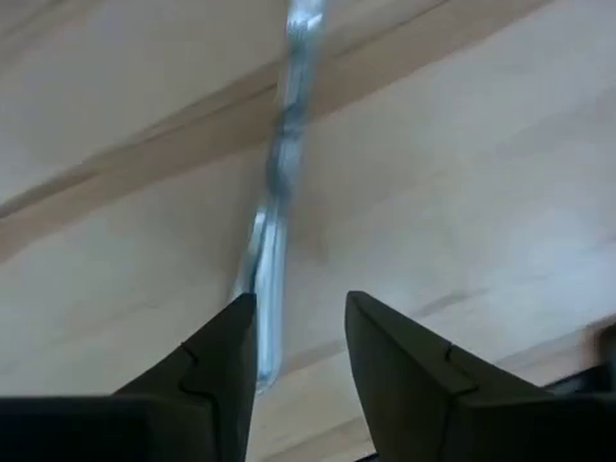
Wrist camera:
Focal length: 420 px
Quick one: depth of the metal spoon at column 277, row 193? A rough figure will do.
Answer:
4 in
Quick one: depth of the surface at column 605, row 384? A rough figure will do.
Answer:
6 in
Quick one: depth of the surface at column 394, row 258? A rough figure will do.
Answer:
5 in
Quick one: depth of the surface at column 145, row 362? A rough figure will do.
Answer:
5 in
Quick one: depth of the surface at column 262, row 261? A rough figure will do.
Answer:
5 in
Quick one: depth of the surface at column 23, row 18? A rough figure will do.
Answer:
3 in
